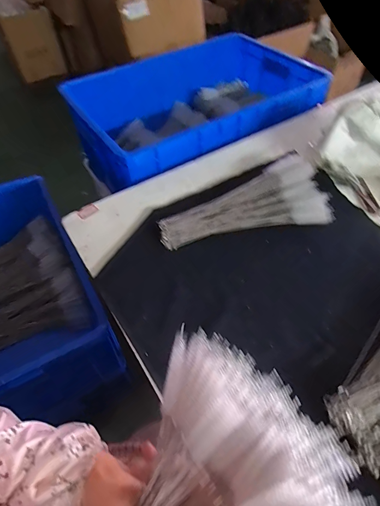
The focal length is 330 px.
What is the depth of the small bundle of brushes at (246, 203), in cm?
57.4
